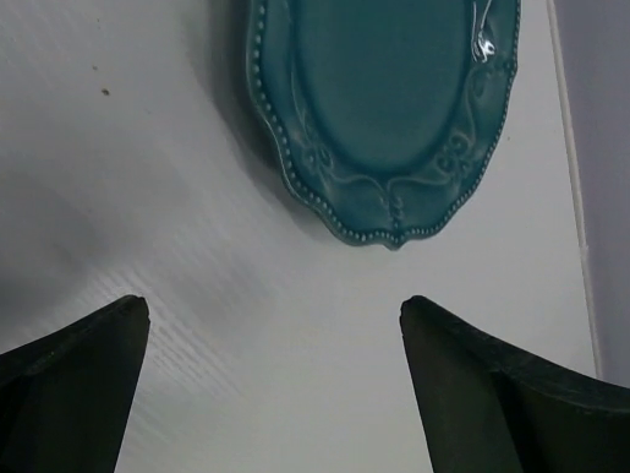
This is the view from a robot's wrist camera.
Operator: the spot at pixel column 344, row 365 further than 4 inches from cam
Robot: Yes.
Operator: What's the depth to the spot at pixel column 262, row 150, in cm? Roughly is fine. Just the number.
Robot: 19
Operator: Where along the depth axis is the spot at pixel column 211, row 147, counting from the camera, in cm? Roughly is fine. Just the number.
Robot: 18
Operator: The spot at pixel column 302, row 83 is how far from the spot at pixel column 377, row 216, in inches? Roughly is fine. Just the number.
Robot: 3
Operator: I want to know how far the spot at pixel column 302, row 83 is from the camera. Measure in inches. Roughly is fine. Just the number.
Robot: 8
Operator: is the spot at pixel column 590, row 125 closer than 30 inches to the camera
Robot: Yes.
